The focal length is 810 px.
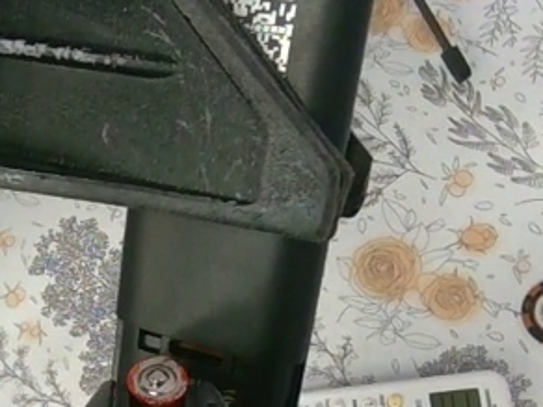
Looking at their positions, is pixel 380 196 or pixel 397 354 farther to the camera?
pixel 380 196

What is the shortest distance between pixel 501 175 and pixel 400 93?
3.25 inches

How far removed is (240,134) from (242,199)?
11 mm

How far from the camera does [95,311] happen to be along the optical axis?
515 millimetres

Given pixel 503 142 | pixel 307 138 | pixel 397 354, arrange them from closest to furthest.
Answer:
pixel 307 138 < pixel 397 354 < pixel 503 142

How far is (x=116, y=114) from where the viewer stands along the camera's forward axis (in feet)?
0.454

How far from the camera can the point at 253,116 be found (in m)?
0.132

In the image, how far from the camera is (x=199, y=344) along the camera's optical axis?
0.485 feet

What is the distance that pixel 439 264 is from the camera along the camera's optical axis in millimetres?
487

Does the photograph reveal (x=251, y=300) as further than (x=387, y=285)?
No

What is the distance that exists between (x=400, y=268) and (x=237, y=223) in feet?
1.204

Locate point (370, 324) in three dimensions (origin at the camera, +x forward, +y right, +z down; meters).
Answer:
(0.481, 0.057, 0.072)

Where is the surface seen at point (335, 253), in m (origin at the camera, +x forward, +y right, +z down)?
(0.501, 0.038, 0.031)

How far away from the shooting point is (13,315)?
1.726 ft

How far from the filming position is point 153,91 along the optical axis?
0.136m

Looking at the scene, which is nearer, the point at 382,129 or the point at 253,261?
the point at 253,261

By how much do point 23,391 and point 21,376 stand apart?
10 millimetres

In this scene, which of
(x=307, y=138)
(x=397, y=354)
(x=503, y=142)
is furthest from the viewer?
(x=503, y=142)

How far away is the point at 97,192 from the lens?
0.450 ft

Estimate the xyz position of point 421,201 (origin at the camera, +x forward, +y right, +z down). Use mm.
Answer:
(504, 88, 0)

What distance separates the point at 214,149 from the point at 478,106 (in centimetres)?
41.3

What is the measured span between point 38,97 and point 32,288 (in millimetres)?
414

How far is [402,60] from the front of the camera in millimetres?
544
